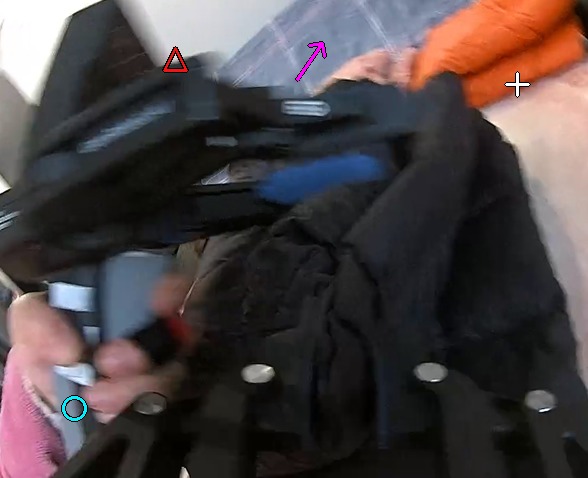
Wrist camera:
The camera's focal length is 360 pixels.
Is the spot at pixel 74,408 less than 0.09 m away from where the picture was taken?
no

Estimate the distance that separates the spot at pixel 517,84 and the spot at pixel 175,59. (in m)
Roughly 1.482 m.

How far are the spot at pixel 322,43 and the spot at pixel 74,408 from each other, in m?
1.178 m

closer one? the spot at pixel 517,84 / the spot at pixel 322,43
The spot at pixel 517,84 is in front.

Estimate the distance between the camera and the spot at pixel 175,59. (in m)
It's roughly 1.399 m from the lens.

